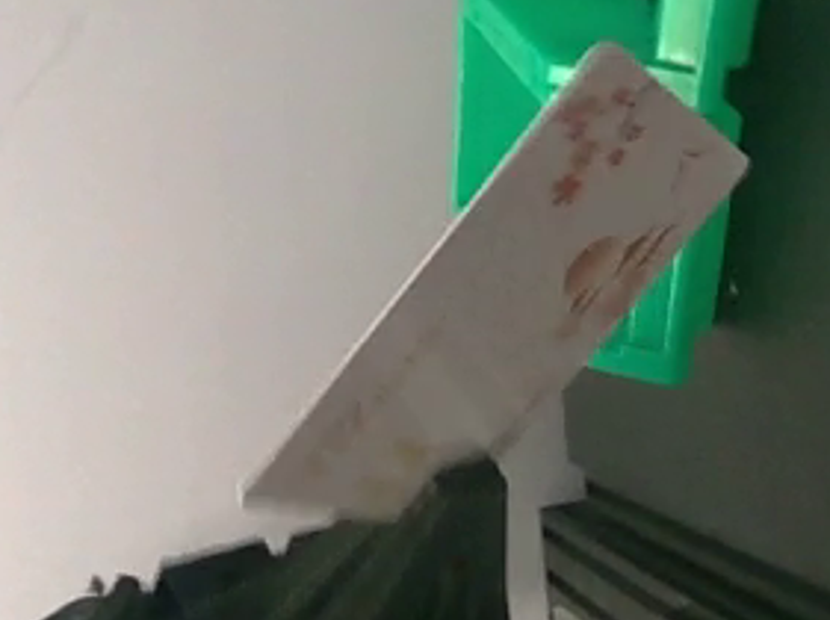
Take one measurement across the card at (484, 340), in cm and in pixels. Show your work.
Real size ≈ 8.5 cm
Edge pixels: (345, 514), (678, 99)
Size in pixels = √((678 − 345)² + (514 − 99)²) = 532 px
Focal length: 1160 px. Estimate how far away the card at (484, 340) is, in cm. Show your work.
Depth = focal length × real size / size in pixels = 1160 × 8.5 / 532 = 18.5 cm
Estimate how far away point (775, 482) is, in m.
0.471
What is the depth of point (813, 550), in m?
0.447
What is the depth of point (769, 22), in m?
0.441
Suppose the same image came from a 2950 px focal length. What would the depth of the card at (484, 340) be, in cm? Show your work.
Depth = focal length × real size / size in pixels = 2950 × 8.5 / 532 = 47.1 cm
